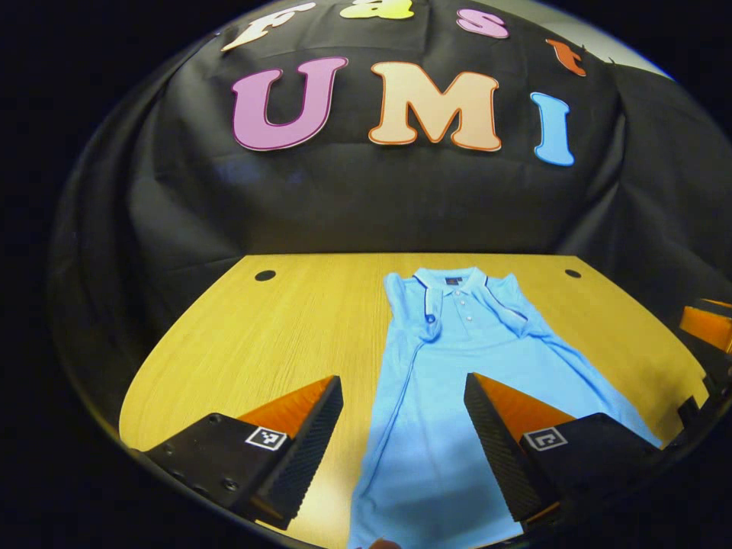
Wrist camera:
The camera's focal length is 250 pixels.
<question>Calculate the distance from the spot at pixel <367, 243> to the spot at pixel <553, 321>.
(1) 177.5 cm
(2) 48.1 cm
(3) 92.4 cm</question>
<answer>(2) 48.1 cm</answer>
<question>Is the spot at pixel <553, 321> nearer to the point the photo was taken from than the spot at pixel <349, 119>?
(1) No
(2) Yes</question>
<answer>(2) Yes</answer>
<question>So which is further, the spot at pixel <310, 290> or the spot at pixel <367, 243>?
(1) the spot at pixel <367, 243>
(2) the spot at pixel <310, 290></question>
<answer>(1) the spot at pixel <367, 243></answer>
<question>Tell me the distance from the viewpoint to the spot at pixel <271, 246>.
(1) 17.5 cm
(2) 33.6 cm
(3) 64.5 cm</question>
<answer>(3) 64.5 cm</answer>
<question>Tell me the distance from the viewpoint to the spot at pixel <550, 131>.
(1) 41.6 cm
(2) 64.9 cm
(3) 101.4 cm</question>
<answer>(1) 41.6 cm</answer>
